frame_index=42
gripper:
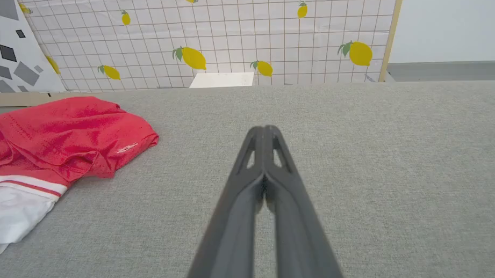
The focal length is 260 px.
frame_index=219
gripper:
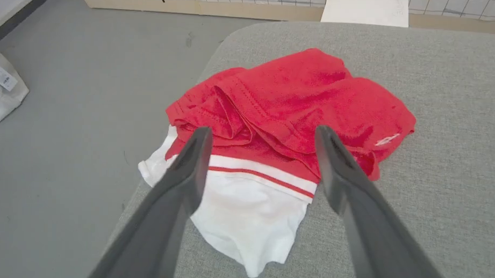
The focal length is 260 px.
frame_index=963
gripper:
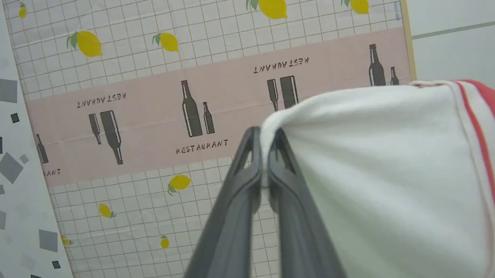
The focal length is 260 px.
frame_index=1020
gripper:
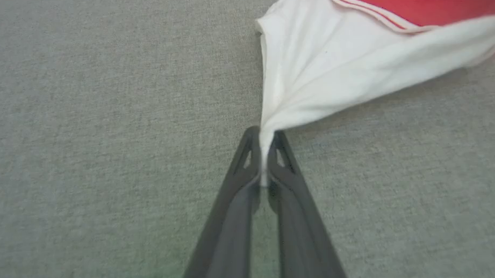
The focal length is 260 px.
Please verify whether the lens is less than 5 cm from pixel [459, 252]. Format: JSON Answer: {"answer": false}
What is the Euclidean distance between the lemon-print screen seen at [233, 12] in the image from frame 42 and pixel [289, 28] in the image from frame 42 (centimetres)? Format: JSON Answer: {"answer_cm": 19}
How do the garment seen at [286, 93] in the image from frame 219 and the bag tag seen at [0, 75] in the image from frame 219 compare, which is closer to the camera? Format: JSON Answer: {"answer": "garment"}
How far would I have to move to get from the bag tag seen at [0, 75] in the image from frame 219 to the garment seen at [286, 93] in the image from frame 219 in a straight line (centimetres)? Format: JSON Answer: {"answer_cm": 111}
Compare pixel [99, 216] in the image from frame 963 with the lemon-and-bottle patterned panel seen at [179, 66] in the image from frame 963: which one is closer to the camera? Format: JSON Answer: {"answer": "lemon-and-bottle patterned panel seen at [179, 66] in the image from frame 963"}
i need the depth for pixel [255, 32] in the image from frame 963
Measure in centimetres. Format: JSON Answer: {"answer_cm": 75}
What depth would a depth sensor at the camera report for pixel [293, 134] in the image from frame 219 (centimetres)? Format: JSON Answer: {"answer_cm": 23}
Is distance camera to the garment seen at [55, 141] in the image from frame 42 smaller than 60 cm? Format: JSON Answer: {"answer": true}
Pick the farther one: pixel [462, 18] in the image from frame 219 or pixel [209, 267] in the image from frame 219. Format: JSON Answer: {"answer": "pixel [462, 18] in the image from frame 219"}
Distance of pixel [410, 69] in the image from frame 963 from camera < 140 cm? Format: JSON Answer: {"answer": true}
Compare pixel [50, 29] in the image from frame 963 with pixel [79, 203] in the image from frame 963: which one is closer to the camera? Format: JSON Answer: {"answer": "pixel [50, 29] in the image from frame 963"}
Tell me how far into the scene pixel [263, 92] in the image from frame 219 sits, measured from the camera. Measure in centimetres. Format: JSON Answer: {"answer_cm": 22}
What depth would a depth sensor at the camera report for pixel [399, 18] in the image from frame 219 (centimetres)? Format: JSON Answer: {"answer_cm": 63}
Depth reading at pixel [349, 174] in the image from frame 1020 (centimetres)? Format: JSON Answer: {"answer_cm": 12}
